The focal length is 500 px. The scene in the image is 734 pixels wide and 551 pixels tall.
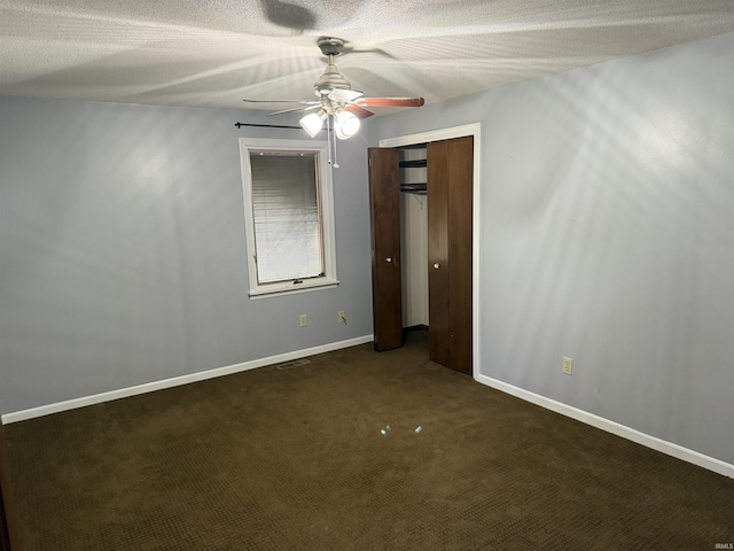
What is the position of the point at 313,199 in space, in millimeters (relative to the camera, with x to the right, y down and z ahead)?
(-528, -755, 4906)

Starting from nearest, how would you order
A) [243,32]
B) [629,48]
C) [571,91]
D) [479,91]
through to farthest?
[243,32], [629,48], [571,91], [479,91]

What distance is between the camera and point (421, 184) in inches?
202

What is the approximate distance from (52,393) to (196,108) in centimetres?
253

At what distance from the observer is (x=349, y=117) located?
103 inches

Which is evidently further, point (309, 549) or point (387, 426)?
point (387, 426)

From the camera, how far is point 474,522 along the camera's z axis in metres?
2.40

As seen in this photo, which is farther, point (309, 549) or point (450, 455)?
point (450, 455)

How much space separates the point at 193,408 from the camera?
3840 millimetres

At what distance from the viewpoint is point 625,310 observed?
310 centimetres

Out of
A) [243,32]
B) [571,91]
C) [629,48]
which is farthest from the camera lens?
[571,91]

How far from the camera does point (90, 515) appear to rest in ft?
8.38

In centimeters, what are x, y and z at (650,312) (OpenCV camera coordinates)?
(170, 22, 297)

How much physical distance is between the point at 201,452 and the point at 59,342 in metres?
1.56

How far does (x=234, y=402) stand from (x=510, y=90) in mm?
3177

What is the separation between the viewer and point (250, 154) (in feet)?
14.9

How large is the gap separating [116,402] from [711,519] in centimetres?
401

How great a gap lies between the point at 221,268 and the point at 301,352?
1160mm

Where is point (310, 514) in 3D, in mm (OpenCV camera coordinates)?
(-288, 1213, 2514)

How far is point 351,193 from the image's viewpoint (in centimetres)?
502

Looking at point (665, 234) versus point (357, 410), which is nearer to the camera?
point (665, 234)

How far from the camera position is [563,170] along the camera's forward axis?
3361 mm

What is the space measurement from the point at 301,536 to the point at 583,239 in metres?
2.47
